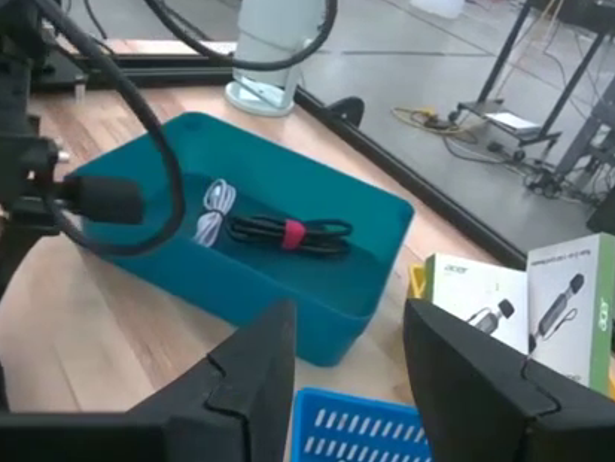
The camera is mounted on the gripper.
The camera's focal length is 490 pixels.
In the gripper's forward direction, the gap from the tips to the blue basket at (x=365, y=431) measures 133 millimeters.
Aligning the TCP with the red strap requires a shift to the left.
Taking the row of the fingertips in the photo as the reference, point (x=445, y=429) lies below it.
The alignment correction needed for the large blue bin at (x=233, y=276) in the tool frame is 62 millimeters left and 93 millimeters down.
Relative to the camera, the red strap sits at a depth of 448 millimeters.
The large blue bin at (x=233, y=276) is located 242 millimeters from the end effector's fingertips.
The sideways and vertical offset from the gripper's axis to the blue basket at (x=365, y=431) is 25 millimeters right and 156 millimeters down.
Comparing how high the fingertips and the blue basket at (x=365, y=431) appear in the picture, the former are higher.
